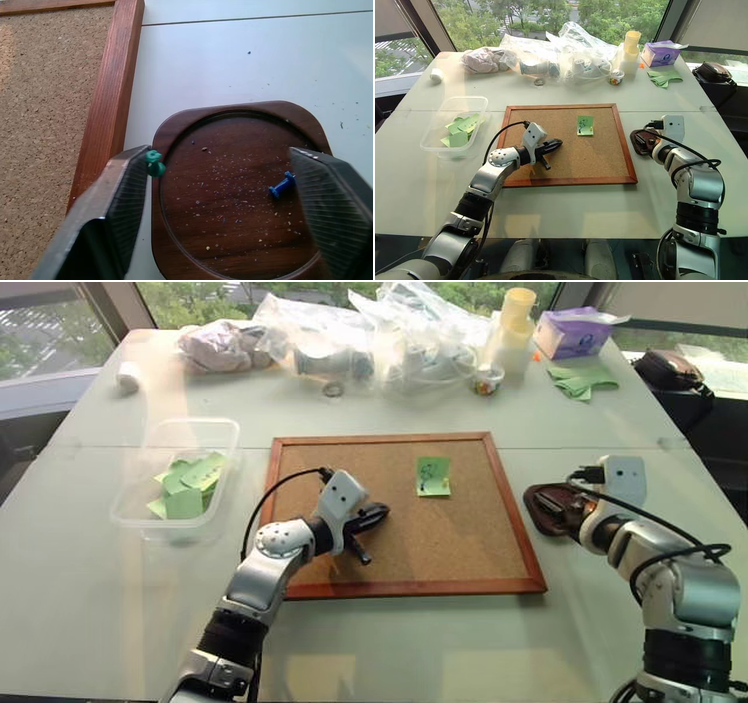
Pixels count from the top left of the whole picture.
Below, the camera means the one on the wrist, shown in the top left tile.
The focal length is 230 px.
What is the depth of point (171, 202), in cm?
12.8
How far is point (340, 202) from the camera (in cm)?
6.7
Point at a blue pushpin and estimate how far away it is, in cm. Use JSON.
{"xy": [281, 185], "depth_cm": 12.9}
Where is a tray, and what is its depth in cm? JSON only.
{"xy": [233, 192], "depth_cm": 13.0}
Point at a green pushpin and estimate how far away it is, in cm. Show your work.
Position in the image: (153, 163)
Edges: (153, 149), (158, 177)
Apparent span = √((158 - 153)² + (177 - 149)²) = 28 px
Physical span ≈ 1.3 cm
Depth = focal length · physical span / apparent span = 230 · 1.3 / 28 = 10.7 cm
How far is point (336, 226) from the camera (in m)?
0.07
